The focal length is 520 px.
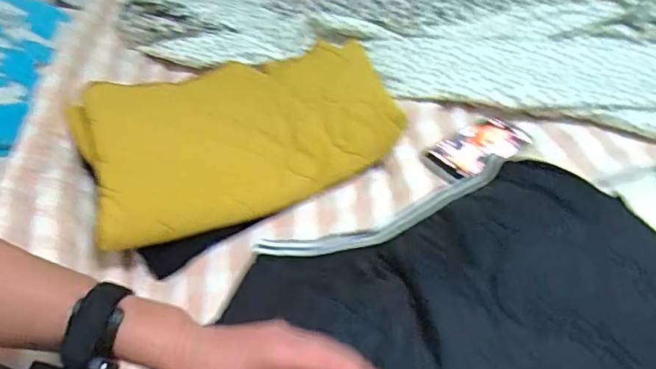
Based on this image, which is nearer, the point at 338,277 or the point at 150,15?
the point at 338,277

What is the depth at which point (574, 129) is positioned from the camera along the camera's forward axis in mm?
780

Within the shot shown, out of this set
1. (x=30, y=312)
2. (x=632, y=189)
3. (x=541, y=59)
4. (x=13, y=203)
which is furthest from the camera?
(x=541, y=59)

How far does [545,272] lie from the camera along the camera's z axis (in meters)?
0.447

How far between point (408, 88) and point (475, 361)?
50.5 cm

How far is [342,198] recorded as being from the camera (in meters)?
0.698

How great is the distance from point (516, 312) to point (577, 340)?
4.9 centimetres

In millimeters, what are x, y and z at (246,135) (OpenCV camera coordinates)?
(-112, -68, 720)

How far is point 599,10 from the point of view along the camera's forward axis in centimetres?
95.9

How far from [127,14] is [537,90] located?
0.689m

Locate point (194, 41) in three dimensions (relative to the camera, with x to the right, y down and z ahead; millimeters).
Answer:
(-240, -256, 934)

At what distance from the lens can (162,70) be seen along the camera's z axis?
942mm

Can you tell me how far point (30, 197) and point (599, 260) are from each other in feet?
2.020

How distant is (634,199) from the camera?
539 mm

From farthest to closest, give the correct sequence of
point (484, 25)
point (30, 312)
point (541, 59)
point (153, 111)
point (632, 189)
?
point (484, 25), point (541, 59), point (153, 111), point (632, 189), point (30, 312)

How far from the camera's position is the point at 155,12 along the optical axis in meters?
0.946

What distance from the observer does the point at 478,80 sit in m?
0.814

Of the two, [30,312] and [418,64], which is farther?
[418,64]

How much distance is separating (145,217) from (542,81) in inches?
23.59

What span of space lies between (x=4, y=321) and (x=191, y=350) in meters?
0.131

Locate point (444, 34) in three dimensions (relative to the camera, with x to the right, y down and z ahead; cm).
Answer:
(20.0, -25.7, 89.1)

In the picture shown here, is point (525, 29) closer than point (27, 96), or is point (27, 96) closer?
point (27, 96)

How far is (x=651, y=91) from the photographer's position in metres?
0.760
